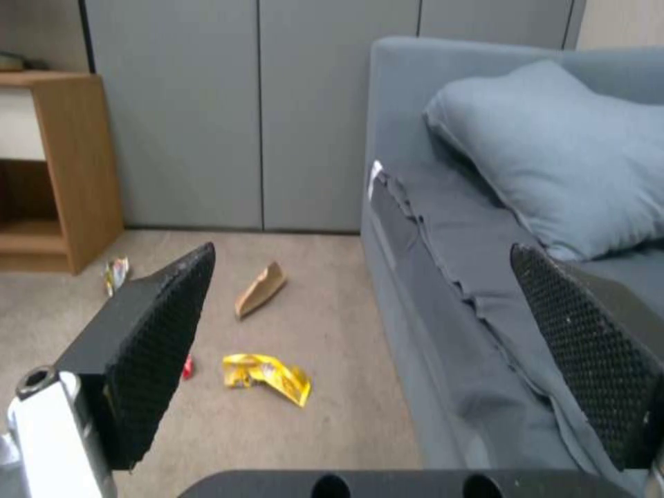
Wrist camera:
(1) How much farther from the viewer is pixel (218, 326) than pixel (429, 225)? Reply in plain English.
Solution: Around 10.9 inches, I think.
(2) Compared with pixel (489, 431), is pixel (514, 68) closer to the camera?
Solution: Nope
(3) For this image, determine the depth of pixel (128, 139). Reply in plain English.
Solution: Pixel (128, 139) sits about 47.9 inches away.
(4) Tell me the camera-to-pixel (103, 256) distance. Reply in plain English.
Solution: Close to 44.6 inches.
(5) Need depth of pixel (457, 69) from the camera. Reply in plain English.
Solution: Estimated at 43.5 inches.
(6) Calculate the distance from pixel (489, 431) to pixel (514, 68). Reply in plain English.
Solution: It comes to 43.6 inches.
